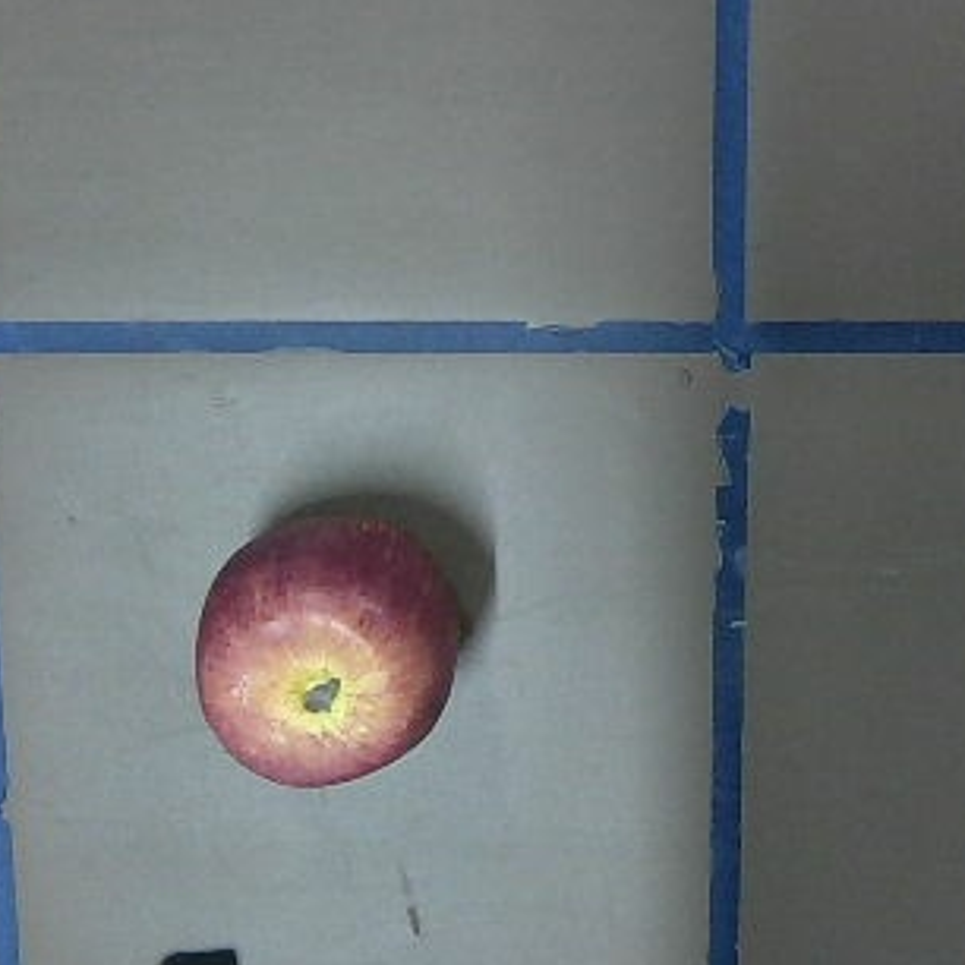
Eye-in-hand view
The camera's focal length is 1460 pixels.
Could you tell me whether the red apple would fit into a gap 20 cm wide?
Yes.

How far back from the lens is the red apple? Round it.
Roughly 40 cm.

